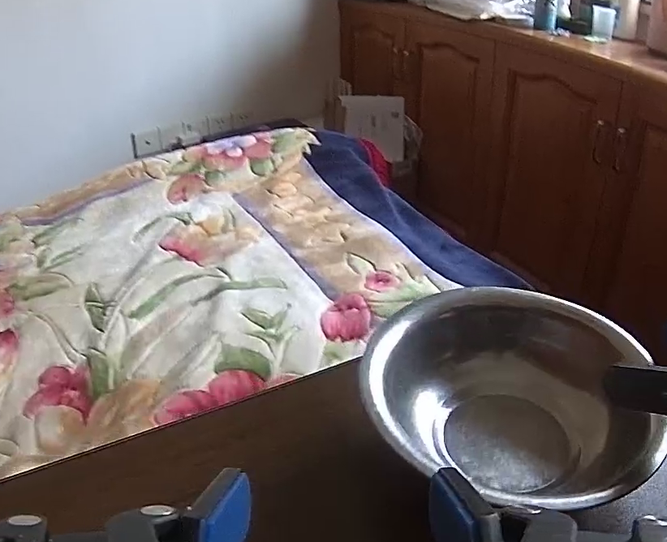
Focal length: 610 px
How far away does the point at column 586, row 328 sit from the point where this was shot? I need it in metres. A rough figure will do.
0.26m
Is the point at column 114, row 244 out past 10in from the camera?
Yes
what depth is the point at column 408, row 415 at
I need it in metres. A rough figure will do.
0.24m
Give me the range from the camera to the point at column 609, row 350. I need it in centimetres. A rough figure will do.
25cm
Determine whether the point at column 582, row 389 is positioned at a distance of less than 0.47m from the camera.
Yes
